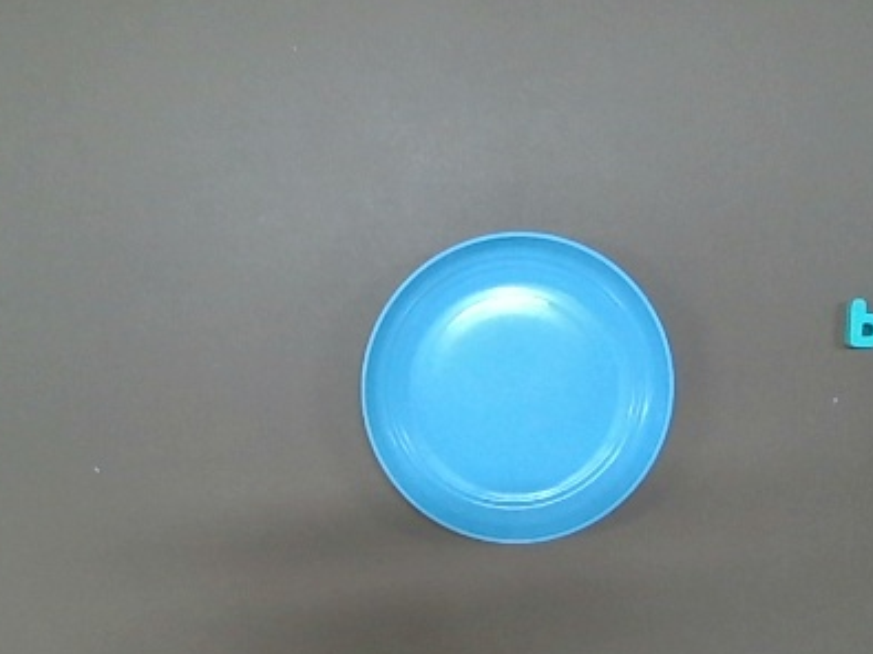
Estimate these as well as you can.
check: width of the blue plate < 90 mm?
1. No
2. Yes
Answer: 1
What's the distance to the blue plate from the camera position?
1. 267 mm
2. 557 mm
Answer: 2
